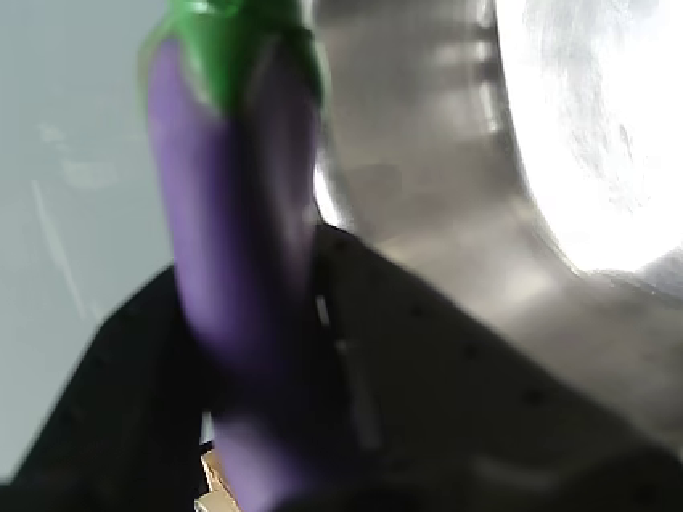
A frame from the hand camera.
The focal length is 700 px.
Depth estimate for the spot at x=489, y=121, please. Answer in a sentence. Relative to the camera, the spot at x=489, y=121 sits at a depth of 29.5 centimetres.
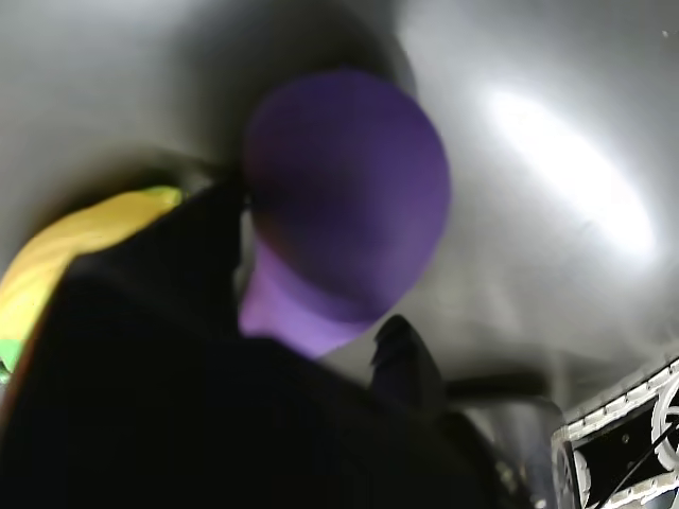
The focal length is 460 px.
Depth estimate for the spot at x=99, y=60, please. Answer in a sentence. Relative to the camera, the spot at x=99, y=60 sits at a depth of 8.9 centimetres.
